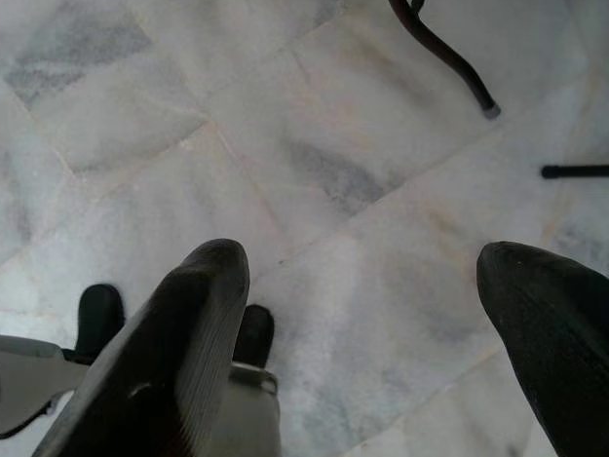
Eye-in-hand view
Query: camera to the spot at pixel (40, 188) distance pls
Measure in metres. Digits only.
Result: 0.672
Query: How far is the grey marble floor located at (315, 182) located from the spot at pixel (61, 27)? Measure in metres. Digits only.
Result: 0.535
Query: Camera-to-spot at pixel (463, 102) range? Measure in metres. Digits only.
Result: 0.699
